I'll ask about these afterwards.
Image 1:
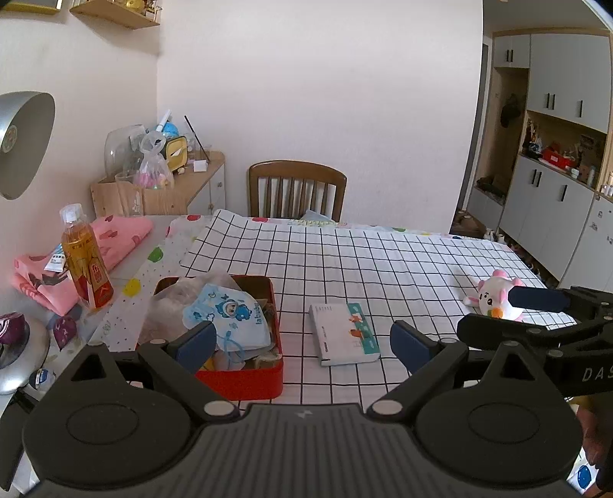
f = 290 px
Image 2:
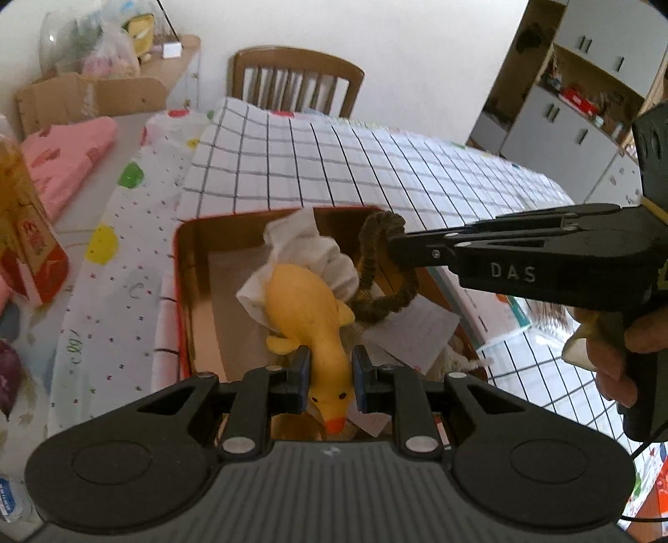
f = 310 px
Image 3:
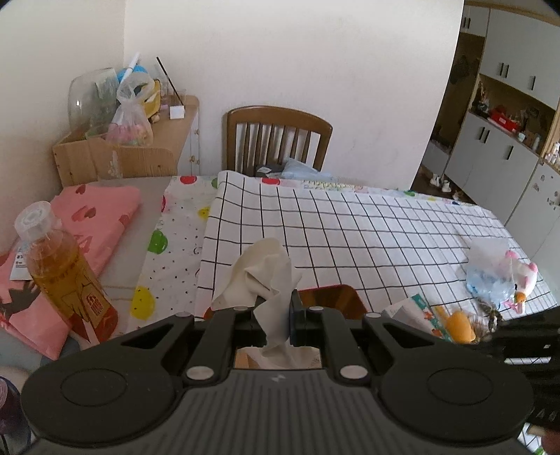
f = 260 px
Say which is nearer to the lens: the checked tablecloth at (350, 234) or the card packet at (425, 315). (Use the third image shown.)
card packet
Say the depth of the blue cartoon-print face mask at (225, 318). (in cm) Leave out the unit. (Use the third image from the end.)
34.9
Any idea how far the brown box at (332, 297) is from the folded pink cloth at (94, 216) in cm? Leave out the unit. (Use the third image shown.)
43.5
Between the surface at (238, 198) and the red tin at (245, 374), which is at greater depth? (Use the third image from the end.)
surface at (238, 198)
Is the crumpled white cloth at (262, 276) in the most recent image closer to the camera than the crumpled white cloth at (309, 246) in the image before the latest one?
yes
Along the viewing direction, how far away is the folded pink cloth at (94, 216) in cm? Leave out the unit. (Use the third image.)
40.3
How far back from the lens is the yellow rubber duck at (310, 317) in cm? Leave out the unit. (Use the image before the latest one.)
15.8
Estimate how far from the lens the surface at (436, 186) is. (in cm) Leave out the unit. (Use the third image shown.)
253.1
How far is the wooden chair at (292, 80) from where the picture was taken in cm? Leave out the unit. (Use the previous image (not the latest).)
96.5
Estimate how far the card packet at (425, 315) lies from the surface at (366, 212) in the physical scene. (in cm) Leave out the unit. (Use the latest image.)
28.0
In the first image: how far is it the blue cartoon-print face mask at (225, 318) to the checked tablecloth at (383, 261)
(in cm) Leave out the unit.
40.9
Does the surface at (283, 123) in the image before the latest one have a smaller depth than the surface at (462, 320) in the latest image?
no
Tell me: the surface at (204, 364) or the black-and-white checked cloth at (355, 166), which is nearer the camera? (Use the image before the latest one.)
surface at (204, 364)
